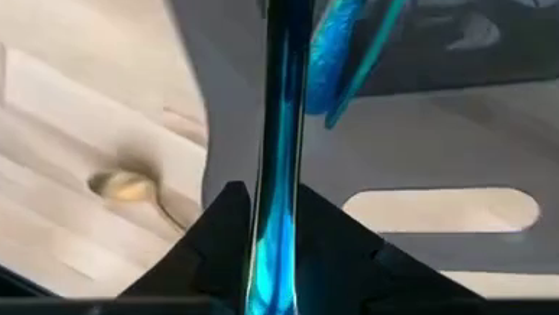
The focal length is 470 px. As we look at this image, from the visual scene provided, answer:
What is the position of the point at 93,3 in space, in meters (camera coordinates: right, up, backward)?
(-0.089, 0.074, -0.212)

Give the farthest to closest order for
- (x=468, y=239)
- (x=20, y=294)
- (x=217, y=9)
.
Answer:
(x=20, y=294) → (x=468, y=239) → (x=217, y=9)

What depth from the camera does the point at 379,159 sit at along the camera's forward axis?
0.229 m

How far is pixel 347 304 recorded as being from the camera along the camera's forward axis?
0.072 metres

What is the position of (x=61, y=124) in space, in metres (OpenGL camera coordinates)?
(-0.132, 0.019, -0.271)

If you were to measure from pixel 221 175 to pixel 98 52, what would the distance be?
0.311 feet

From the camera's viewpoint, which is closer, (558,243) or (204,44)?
(204,44)

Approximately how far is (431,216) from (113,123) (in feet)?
0.584

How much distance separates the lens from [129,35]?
219 mm

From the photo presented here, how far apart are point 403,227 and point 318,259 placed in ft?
0.608

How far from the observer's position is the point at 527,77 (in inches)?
7.39

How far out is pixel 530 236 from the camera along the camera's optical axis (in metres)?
0.239

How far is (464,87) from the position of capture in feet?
0.643

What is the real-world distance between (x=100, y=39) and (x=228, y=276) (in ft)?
0.642

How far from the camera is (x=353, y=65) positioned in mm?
195

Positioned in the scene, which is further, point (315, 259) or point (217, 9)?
point (217, 9)

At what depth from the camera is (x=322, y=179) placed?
0.246 m
